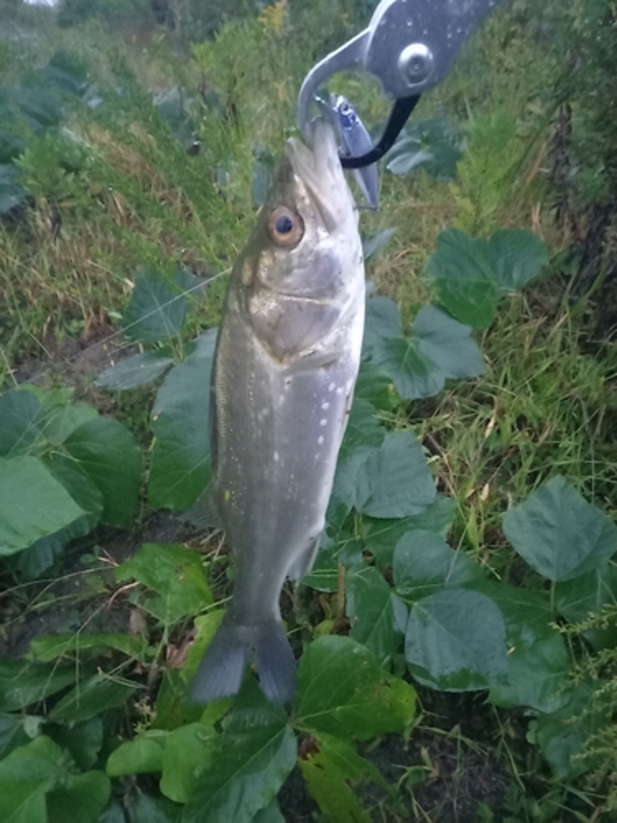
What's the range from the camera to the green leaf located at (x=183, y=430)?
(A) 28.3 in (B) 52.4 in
A

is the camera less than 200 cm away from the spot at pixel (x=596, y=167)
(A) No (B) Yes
B

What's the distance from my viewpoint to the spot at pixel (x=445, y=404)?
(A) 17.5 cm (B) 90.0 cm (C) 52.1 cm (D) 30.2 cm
B

